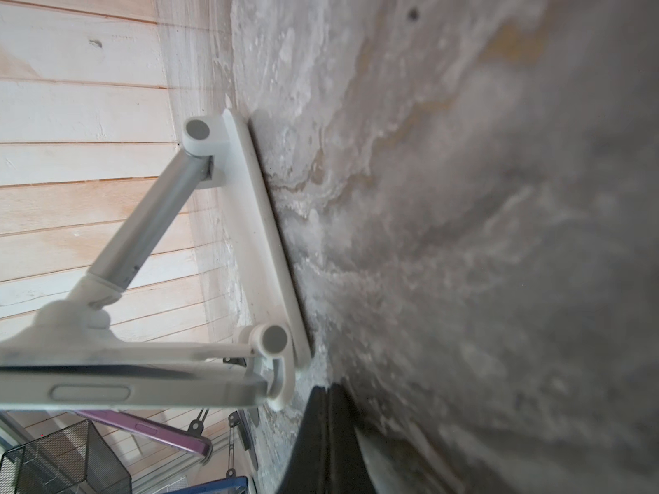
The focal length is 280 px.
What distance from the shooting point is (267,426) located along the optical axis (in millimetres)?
226

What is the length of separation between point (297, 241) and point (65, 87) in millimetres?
420

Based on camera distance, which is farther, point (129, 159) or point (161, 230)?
point (129, 159)

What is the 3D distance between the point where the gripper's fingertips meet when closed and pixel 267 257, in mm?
52

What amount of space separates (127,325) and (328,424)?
633 mm

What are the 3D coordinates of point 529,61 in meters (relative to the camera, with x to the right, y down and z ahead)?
(0.024, -0.021, 0.033)

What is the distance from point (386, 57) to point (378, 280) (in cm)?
4.3

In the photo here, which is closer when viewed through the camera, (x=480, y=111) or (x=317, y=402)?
(x=480, y=111)

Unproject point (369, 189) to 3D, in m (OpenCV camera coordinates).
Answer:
(0.009, -0.012, 0.062)

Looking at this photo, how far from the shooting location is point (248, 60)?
0.105 meters

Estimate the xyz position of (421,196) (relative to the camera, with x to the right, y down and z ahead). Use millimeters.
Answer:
(16, -9, 50)

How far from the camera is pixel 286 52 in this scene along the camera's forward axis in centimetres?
8.0

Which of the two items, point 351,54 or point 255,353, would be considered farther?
point 255,353

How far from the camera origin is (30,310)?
0.445 meters

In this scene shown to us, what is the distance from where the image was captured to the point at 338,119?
0.066 meters

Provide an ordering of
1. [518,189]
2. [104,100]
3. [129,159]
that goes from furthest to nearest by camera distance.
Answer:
1. [129,159]
2. [104,100]
3. [518,189]

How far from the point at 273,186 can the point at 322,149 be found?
0.130 feet

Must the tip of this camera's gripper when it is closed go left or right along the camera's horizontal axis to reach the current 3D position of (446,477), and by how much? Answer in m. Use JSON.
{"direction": "right", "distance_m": 0.028}

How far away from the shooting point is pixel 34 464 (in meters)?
0.541

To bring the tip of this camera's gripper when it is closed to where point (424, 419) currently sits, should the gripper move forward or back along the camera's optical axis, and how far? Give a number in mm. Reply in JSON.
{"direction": "back", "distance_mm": 34}

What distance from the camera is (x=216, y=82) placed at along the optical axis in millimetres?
153

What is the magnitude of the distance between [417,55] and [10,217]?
55.3cm

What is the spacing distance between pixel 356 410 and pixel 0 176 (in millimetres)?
513

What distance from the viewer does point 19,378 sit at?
6.8 centimetres

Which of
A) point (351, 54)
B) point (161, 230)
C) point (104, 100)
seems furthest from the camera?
point (104, 100)

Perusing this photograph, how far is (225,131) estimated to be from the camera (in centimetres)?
11.9

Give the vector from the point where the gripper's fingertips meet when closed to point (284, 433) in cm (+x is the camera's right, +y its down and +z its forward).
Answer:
(-2.7, 6.4, 8.5)
